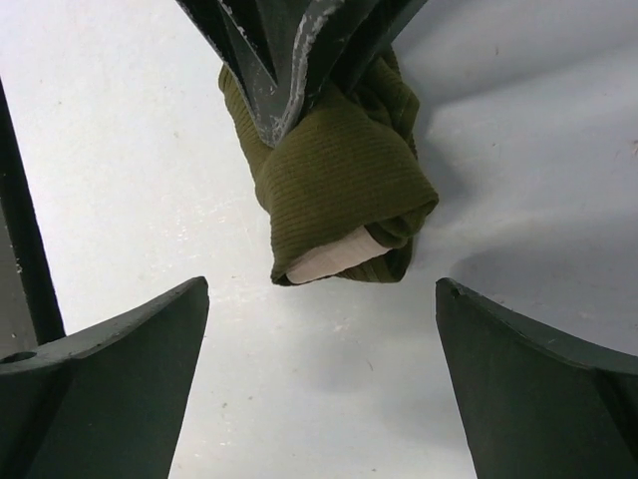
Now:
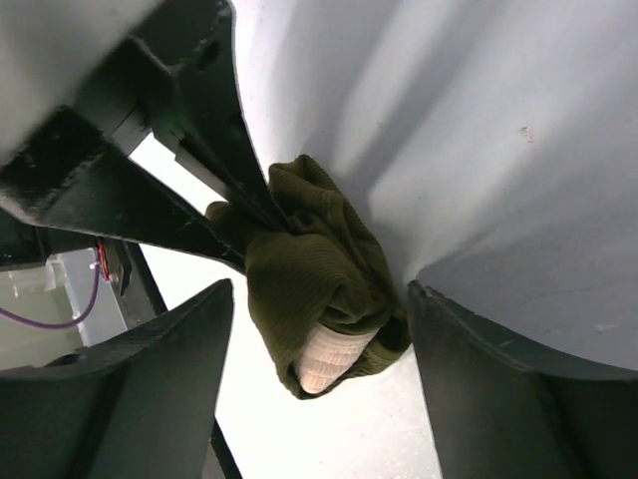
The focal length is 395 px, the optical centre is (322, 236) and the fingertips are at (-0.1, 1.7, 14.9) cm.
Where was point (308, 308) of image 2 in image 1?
[387, 207]
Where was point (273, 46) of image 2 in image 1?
out of view
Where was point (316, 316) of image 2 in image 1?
[379, 219]
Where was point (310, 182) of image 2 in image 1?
[385, 61]
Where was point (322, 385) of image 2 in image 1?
[307, 278]
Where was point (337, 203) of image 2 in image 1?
[413, 104]
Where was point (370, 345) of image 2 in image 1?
[374, 259]
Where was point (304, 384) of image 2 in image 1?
[293, 271]
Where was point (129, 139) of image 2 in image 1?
out of view
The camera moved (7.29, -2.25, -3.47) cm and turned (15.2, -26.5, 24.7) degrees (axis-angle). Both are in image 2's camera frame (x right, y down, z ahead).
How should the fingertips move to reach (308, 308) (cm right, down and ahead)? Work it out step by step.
Same point in image 1: (387, 207)
Lens distortion: small
Without the rotation = (387, 207) rotated by (-15.2, 26.5, -24.7) degrees = (604, 241)
Shift in x = 604 − 308 = 296 px
Pixels from centre = 604 − 322 = 282 px
Depth = (focal length × move right − pixels from centre × move ahead) ÷ shift = (395 × 7.29 − 282 × (-3.47)) ÷ 296 = (2879.55 − (-978.54)) ÷ 296 = 3858.09 ÷ 296 = 13.0 cm
Right of the camera = (x − centre x) × depth ÷ focal length = (308 − 322) × 13.0 ÷ 395 = -0.5 cm
Down from the camera = (y − centre y) × depth ÷ focal length = (308 − 236) × 13.0 ÷ 395 = 2.4 cm
Offset = (right, down, depth) − fingertips = (-0.5, 2.4, 13.0) − (-0.1, 1.7, 14.9) = (-0.4, 0.7, -1.9) cm
Between the fingers? maybe
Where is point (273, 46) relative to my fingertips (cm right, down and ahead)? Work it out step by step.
Same point in image 1: out of view, so can't triangulate
Estimated depth ≈ 19.5 cm
Right of the camera = (x − centre x) × depth ÷ focal length = (273 − 322) × 19.5 ÷ 395 = -2.4 cm
Down from the camera = (y − centre y) × depth ÷ focal length = (46 − 236) × 19.5 ÷ 395 = -9.4 cm
Offset = (right, down, depth) − fingertips = (-2.4, -9.4, 19.5) − (-0.1, 1.7, 14.9) = (-2.3, -11.1, 4.6) cm
Between the fingers? no
